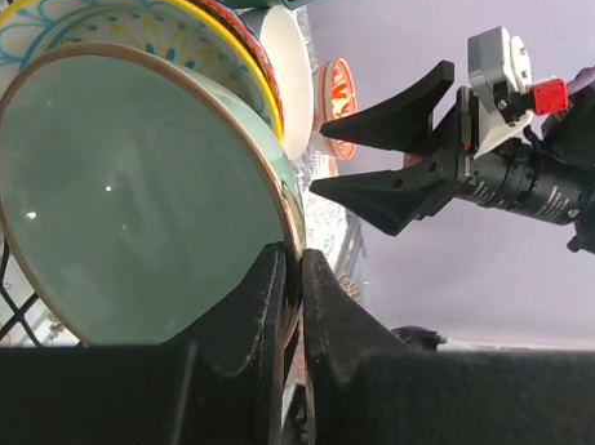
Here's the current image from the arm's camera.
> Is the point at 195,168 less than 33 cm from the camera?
Yes.
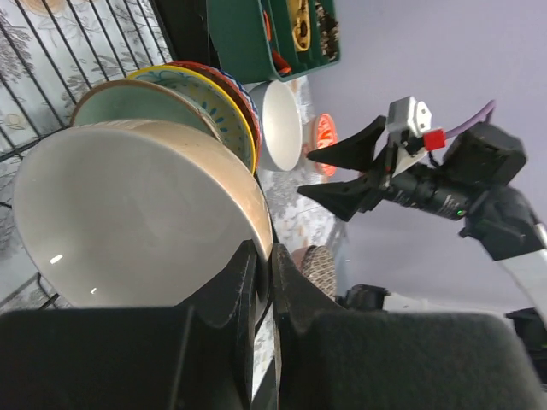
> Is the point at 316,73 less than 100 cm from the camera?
Yes.
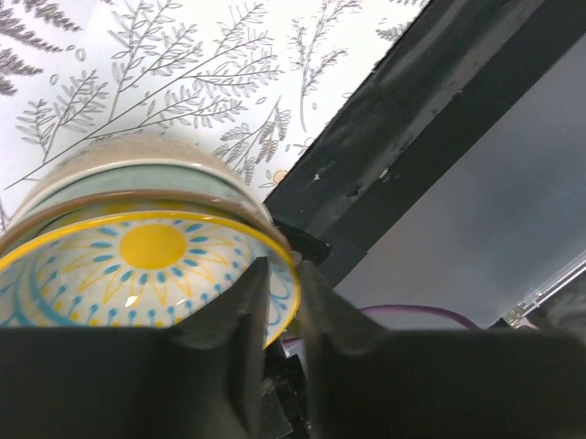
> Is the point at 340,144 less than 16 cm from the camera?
No.
